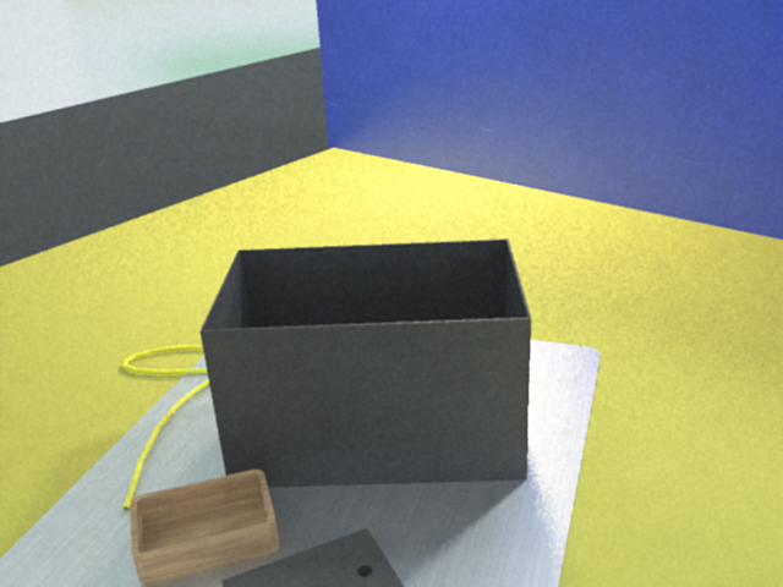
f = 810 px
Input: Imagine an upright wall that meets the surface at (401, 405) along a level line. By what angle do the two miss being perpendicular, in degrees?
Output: 90°
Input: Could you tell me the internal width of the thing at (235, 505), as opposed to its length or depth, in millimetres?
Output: 53 millimeters
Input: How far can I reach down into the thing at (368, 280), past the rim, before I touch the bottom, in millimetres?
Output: 128 millimeters
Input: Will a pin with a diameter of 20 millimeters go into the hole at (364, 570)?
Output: no
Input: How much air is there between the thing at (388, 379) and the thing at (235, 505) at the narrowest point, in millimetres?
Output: 8 millimeters
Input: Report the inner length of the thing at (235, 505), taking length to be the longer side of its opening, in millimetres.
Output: 82 millimeters
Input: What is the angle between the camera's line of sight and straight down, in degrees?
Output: 64°
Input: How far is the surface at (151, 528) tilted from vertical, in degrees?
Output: 90°
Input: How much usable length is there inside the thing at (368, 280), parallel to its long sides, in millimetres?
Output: 211 millimeters
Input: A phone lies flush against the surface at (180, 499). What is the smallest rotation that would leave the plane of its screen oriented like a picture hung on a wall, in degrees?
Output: 0°
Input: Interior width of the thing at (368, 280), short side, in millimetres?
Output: 130 millimeters
